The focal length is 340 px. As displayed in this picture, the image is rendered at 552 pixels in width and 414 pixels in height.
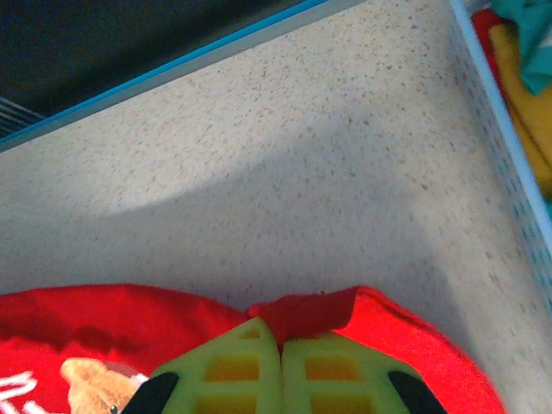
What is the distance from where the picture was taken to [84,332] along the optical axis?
0.952ft

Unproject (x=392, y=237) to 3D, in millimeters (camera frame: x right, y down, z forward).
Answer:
(91, 21, 267)

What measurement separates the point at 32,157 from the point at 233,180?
1.112ft

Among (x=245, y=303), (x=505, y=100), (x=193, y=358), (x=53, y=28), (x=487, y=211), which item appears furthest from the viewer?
(x=53, y=28)

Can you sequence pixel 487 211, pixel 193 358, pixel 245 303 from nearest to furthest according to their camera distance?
pixel 193 358
pixel 487 211
pixel 245 303

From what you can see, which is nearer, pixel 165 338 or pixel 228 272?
pixel 165 338

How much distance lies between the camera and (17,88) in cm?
43.2

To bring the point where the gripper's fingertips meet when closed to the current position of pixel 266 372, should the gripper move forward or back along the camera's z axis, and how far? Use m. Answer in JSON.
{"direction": "back", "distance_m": 0.029}

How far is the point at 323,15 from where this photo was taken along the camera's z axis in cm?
32.8

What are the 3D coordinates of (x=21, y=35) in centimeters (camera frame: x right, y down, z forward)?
(-27.2, -18.5, 35.5)

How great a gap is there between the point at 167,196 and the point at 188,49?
0.618 ft

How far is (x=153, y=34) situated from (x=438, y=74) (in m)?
0.303

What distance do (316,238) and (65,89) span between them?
40.0 centimetres

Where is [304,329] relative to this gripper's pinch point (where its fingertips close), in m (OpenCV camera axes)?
(0.005, -0.006, -0.012)

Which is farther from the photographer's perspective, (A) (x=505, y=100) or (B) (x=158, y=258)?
(B) (x=158, y=258)

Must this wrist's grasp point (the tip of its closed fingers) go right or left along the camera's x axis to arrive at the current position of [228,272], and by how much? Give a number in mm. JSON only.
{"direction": "left", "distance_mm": 48}

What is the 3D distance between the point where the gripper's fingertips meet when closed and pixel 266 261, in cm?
21.4

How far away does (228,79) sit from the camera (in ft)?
1.175

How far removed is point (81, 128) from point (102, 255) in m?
0.178

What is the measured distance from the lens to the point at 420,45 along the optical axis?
0.282 m

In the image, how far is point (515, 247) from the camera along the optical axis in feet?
0.764

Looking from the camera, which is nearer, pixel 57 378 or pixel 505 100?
pixel 505 100

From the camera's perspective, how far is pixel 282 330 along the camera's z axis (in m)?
0.080

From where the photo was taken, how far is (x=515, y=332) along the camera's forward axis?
22.5cm

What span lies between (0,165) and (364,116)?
53.6 centimetres

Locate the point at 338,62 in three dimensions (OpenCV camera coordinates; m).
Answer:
(0.056, -0.136, 0.310)

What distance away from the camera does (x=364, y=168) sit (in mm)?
284
